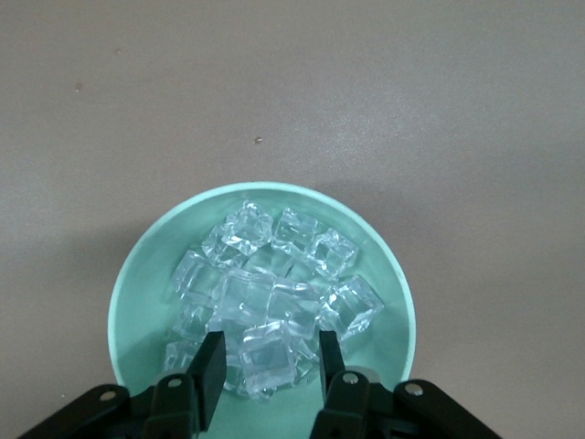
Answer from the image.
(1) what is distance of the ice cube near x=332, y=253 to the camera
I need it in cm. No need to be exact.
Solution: Maybe 17 centimetres.
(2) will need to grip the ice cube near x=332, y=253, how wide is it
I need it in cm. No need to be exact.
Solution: Just about 2 centimetres.
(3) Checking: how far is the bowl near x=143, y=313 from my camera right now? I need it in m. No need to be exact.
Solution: Approximately 0.17 metres.
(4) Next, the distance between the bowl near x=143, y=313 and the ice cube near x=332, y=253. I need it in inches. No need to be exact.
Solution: Roughly 4 inches.
